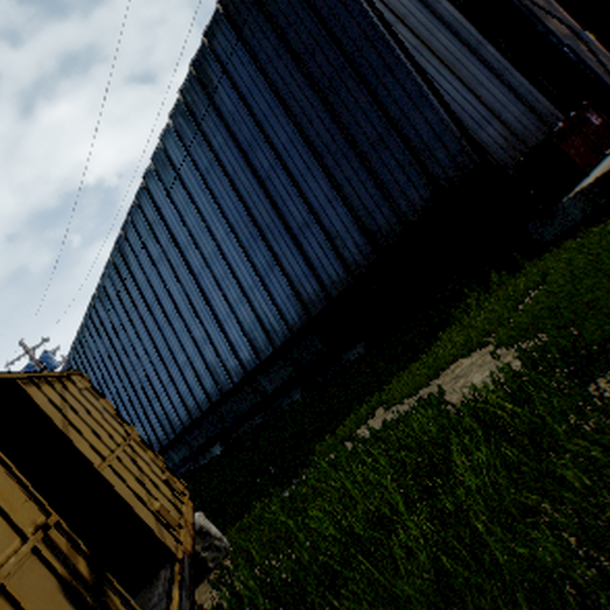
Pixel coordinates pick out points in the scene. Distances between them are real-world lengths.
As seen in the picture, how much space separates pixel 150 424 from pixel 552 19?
33371 millimetres

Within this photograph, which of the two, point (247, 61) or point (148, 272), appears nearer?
point (247, 61)

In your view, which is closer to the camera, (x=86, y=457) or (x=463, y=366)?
(x=86, y=457)

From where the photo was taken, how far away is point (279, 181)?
20967mm

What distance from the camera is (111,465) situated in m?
9.04

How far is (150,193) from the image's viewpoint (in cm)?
2813

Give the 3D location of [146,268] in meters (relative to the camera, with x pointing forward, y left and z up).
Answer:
(31.11, 7.74, 1.80)

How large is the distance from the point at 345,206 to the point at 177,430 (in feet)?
65.4

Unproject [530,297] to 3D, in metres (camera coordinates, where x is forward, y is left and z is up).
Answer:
(11.16, -3.49, 0.17)

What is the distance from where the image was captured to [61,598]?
4682mm

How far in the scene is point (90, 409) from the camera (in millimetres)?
11129

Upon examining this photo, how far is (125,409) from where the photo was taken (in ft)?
131

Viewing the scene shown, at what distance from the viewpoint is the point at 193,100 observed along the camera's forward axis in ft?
75.8

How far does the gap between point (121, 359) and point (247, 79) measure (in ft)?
73.2

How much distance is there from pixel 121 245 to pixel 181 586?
89.2ft

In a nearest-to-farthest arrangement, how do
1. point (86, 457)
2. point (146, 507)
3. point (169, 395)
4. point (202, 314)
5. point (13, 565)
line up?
1. point (13, 565)
2. point (86, 457)
3. point (146, 507)
4. point (202, 314)
5. point (169, 395)

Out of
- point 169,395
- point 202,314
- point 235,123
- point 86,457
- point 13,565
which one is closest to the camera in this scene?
point 13,565

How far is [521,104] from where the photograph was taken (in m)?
17.5

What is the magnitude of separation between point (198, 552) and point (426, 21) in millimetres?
13932

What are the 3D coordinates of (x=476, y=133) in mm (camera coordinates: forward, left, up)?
(16201, -3971, 4135)

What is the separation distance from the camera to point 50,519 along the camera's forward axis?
5.50m

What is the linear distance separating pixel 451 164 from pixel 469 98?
2.13 m
